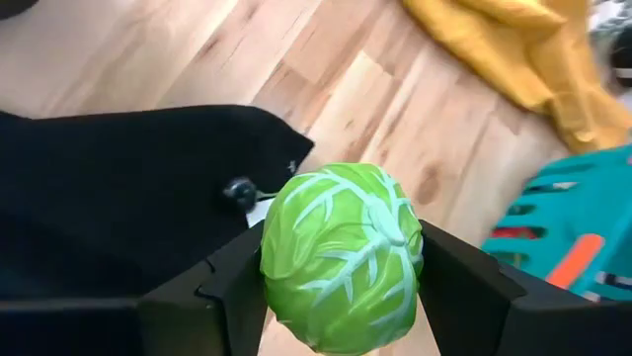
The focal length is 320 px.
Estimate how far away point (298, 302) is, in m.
0.070
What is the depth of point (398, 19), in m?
0.264
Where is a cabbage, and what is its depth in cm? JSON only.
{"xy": [341, 259], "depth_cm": 7.1}
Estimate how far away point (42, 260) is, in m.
0.157
